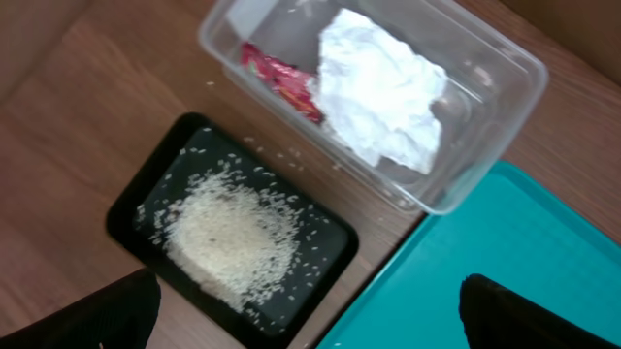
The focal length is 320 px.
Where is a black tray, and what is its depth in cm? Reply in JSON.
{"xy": [266, 330], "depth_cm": 39.9}
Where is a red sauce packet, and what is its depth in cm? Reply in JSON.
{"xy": [278, 74], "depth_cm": 40.3}
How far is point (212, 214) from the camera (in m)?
0.41
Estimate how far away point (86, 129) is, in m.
0.43
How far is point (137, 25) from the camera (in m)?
0.44
